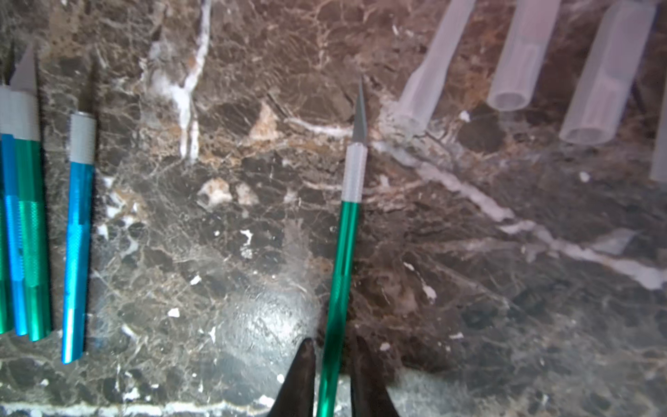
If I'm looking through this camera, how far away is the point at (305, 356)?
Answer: 8 cm
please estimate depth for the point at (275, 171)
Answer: 10 cm
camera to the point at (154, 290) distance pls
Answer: 11 cm
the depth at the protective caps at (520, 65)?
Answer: 8 cm
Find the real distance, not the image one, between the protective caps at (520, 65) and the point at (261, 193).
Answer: 10 cm
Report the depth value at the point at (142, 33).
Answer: 10 cm
